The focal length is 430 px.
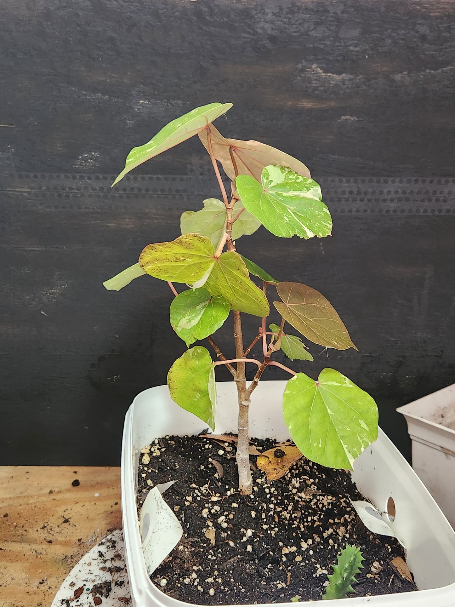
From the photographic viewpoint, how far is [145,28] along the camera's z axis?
2.66 feet

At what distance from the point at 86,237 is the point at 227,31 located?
0.49 m

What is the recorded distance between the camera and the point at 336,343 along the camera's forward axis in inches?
20.3

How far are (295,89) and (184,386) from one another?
634mm

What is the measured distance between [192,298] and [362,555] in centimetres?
41

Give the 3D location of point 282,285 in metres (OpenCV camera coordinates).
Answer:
(0.07, -0.02, 0.56)

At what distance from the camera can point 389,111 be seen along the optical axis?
87cm

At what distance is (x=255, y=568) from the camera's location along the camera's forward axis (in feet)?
1.84

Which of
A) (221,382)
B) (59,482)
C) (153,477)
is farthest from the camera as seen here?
(59,482)

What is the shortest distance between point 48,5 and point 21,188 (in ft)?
1.12

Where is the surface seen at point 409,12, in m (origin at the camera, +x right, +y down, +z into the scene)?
(0.35, -0.56, 0.82)

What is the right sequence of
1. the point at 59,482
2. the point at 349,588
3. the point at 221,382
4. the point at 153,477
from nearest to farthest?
the point at 349,588, the point at 153,477, the point at 221,382, the point at 59,482

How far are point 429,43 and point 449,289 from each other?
1.68ft

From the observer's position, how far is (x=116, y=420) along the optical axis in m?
1.06

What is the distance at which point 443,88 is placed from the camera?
0.85 meters

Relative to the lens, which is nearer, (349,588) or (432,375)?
(349,588)

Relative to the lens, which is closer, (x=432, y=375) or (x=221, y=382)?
(x=221, y=382)

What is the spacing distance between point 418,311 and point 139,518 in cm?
75

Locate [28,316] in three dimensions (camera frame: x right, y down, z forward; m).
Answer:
(-0.45, 0.03, 0.97)

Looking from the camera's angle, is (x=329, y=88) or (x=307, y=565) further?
(x=329, y=88)

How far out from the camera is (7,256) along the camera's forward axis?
3.03ft

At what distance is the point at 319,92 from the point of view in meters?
0.85

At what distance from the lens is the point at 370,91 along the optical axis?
855mm
